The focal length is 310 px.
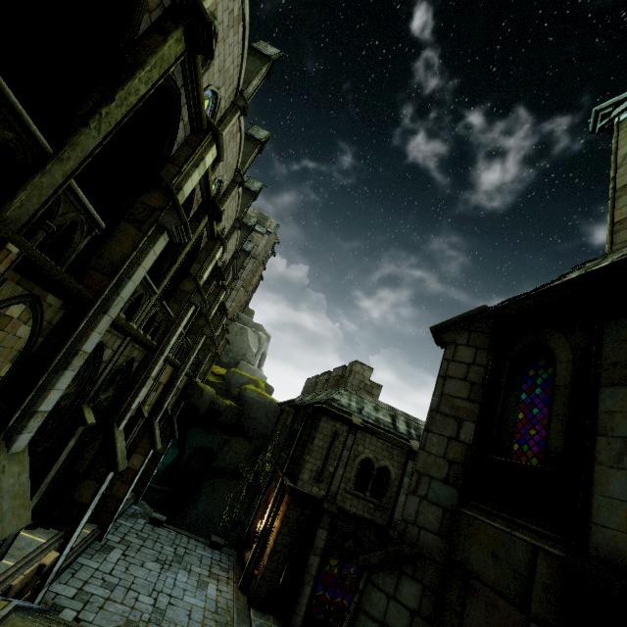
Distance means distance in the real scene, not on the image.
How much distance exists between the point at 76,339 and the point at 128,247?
89.3 inches

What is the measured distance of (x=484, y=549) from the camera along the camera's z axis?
4.10 m

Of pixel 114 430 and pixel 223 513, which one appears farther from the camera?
pixel 223 513

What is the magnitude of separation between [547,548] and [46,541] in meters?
12.8

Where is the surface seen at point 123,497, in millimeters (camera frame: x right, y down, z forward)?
(-9401, 9109, 15547)

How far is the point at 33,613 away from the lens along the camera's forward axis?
27.5ft

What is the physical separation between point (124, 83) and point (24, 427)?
6424mm

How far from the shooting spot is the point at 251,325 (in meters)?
41.7

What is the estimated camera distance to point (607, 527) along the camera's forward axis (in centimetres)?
304

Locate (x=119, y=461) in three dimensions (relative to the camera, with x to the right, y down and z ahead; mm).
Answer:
(-6799, 5189, 10961)

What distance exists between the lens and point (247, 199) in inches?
1122

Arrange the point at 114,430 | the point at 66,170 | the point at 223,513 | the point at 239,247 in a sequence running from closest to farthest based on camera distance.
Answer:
the point at 66,170, the point at 114,430, the point at 223,513, the point at 239,247

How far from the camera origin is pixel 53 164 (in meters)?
4.47

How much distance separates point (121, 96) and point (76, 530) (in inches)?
505

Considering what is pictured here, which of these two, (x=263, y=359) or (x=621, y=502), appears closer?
(x=621, y=502)

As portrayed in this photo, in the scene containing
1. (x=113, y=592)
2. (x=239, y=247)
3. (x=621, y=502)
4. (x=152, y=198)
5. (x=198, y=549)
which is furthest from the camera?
(x=239, y=247)

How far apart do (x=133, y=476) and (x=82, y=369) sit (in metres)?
10.6

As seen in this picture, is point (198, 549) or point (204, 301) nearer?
point (204, 301)

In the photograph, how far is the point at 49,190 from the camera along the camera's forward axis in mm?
4652

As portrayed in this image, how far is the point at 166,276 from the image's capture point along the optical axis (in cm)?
1031

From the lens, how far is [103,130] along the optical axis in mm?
5090

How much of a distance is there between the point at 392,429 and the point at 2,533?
54.3 feet

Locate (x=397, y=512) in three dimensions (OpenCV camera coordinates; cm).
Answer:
(445, 1058, 1664)
